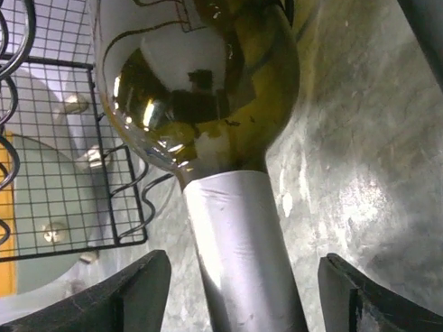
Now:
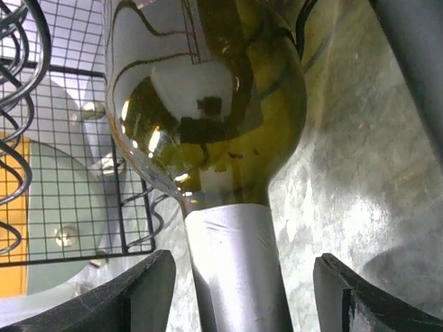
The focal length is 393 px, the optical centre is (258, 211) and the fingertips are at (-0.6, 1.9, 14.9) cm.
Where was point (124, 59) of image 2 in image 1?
[112, 32]
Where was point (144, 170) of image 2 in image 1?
[139, 145]
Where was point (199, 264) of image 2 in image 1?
[199, 234]
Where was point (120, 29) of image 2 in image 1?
[108, 0]
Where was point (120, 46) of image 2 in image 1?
[107, 19]
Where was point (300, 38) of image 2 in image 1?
[290, 7]
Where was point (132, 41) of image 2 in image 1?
[119, 13]
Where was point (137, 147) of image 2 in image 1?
[131, 122]
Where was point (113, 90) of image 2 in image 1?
[102, 66]
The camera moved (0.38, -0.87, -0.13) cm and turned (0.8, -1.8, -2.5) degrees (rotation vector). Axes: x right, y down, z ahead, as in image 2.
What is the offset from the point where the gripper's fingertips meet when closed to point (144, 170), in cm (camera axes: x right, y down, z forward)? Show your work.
In image 1: (139, 145)
Lens distortion: small
Corrected for the turn = (139, 145) rotated by (-0.8, 1.8, 2.5) degrees = (155, 146)
Parallax in y = 146 − 170 = -24 px
Pixels from centre = 146 − 211 = -65 px
Depth = (focal length × move down − pixels from centre × move ahead) ÷ parallax = (393 × (-0.87) − (-65) × (-0.13)) ÷ (-24) = (-341.91 − 8.45) ÷ (-24) = -350.36 ÷ (-24) = 14.6 cm
Right of the camera = (x − centre x) × depth ÷ focal length = (144 − 258) × 14.6 ÷ 393 = -4.2 cm
Down from the camera = (y − centre y) × depth ÷ focal length = (170 − 211) × 14.6 ÷ 393 = -1.5 cm
Offset = (right, down, depth) − fingertips = (-4.2, -1.5, 14.6) − (-0.6, 1.9, 14.9) = (-3.6, -3.4, -0.3) cm
Between the fingers? no
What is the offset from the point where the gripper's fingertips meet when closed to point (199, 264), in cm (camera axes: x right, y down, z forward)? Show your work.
In image 1: (199, 234)
Lens distortion: small
Corrected for the turn = (199, 234) rotated by (-0.8, 1.8, 2.5) degrees = (210, 237)
Parallax in y = 237 − 264 = -27 px
Pixels from centre = 237 − 211 = 26 px
Depth = (focal length × move down − pixels from centre × move ahead) ÷ parallax = (393 × (-0.87) − 26 × (-0.13)) ÷ (-27) = (-341.91 − (-3.38)) ÷ (-27) = -338.53 ÷ (-27) = 12.5 cm
Right of the camera = (x − centre x) × depth ÷ focal length = (199 − 258) × 12.5 ÷ 393 = -1.9 cm
Down from the camera = (y − centre y) × depth ÷ focal length = (264 − 211) × 12.5 ÷ 393 = 1.7 cm
Offset = (right, down, depth) − fingertips = (-1.9, 1.7, 12.5) − (-0.6, 1.9, 14.9) = (-1.3, -0.2, -2.4) cm
Between the fingers? no
